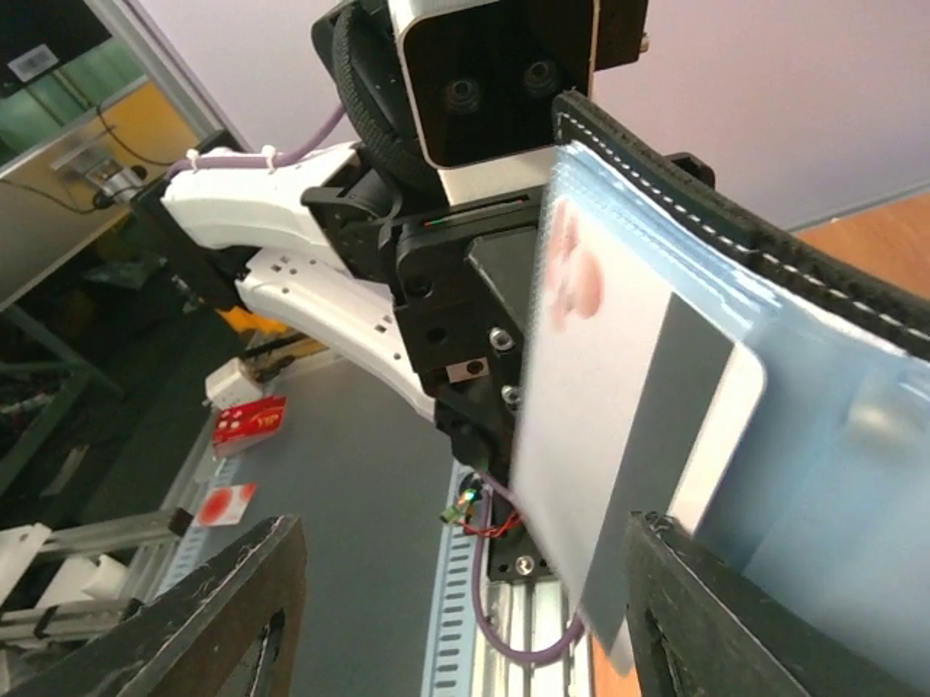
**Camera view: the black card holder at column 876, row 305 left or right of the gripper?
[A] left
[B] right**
[B] right

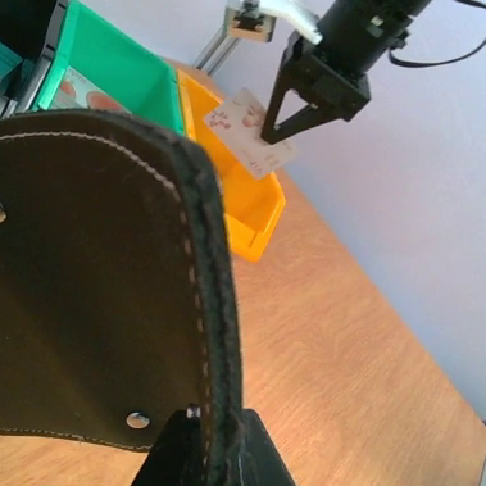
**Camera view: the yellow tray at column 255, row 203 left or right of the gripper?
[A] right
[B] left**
[A] right

